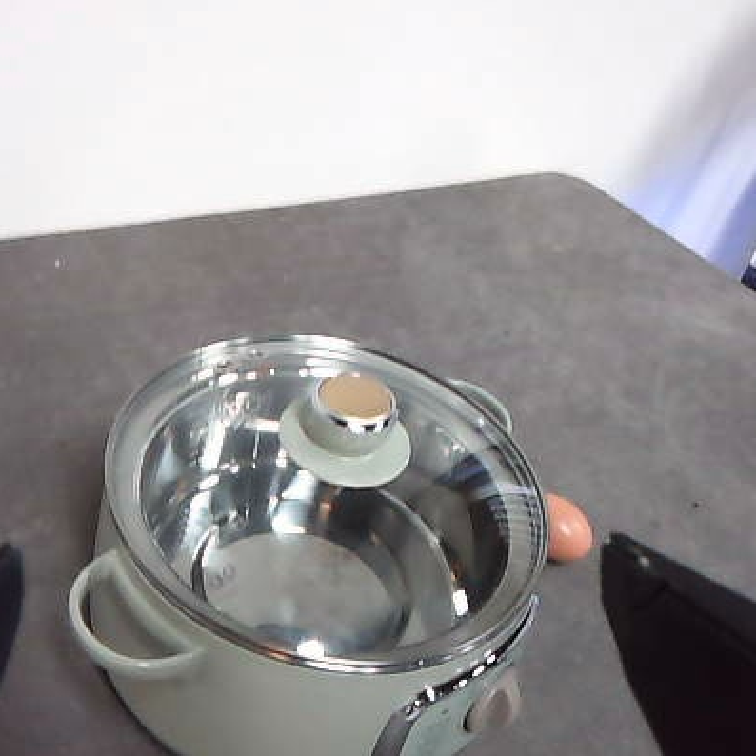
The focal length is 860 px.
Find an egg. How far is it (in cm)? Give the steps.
Pixel: (568, 526)
Opposite edges: (568, 499), (570, 560)
Apparent span = √((570 - 568)² + (560 - 499)²) = 61 px
Physical span ≈ 4.4 cm
Depth = focal length × physical span / apparent span = 860 × 4.4 / 61 = 62.0 cm
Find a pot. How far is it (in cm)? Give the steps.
Pixel: (259, 709)
Opposite edges: (101, 504), (528, 633)
Apparent span = √((528 - 101)² + (633 - 504)²) = 446 px
Physical span ≈ 22.0 cm
Depth = focal length × physical span / apparent span = 860 × 22.0 / 446 = 42.4 cm
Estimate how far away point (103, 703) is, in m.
0.488
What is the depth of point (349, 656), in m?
0.384
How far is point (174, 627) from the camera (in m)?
0.393
